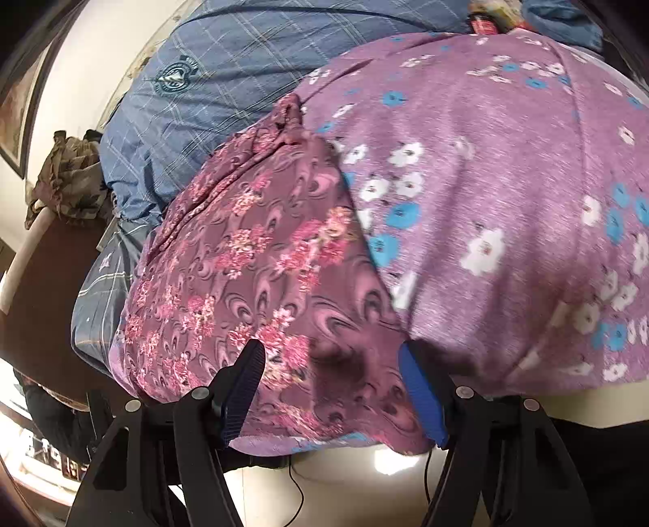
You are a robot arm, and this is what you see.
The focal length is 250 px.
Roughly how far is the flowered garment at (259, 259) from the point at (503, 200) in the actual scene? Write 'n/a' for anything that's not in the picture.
178 millimeters.

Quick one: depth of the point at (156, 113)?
436 millimeters.

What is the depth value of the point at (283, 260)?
179 millimeters.

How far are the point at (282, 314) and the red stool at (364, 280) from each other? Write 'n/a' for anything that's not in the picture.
n/a

